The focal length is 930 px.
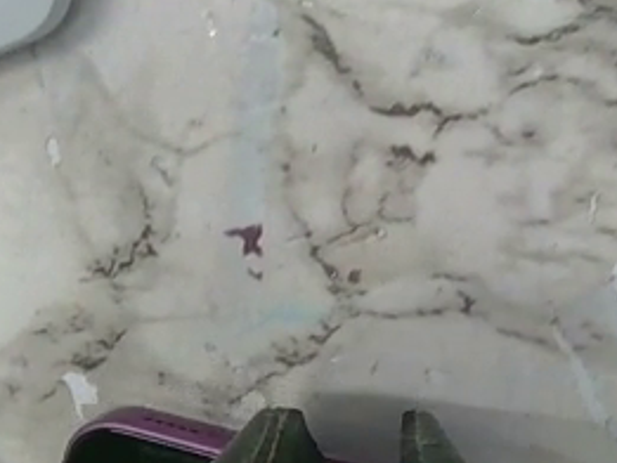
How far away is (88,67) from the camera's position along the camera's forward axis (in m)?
0.16

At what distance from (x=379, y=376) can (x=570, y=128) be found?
50 millimetres

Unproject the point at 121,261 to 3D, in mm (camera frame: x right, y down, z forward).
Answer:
(-32, 5, 164)

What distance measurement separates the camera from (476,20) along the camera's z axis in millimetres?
133

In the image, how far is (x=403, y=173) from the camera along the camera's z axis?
0.14 m

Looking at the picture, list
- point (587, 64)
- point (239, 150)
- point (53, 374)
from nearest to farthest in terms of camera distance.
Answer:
1. point (587, 64)
2. point (239, 150)
3. point (53, 374)

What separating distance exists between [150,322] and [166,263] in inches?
0.46

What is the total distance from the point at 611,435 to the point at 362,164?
56mm

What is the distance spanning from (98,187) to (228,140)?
0.087 feet

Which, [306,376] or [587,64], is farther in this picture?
[306,376]

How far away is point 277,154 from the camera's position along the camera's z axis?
0.15 metres

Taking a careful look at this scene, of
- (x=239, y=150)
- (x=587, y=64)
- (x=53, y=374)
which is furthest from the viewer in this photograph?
(x=53, y=374)

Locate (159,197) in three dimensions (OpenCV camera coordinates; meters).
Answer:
(-0.025, -0.005, 0.158)

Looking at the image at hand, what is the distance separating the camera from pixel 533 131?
0.13m

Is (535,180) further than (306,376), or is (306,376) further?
(306,376)

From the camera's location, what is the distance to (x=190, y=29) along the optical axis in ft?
0.49

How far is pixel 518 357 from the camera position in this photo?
5.50 inches

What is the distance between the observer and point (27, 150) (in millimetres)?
166

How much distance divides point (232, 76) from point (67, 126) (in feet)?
0.11

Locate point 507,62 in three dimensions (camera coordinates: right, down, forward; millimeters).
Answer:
(28, -24, 132)

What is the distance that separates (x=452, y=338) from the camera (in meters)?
0.14
